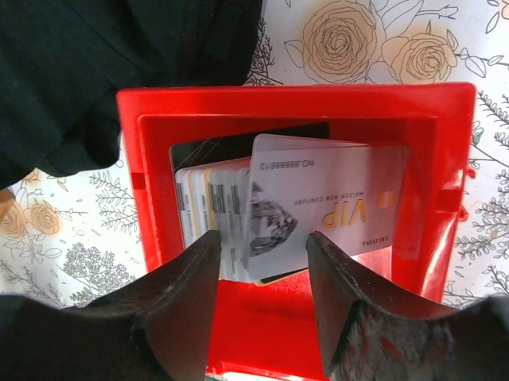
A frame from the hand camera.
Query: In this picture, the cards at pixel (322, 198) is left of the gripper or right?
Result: right
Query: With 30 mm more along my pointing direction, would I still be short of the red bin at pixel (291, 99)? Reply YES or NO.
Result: NO
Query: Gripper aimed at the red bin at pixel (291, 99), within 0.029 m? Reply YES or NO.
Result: NO
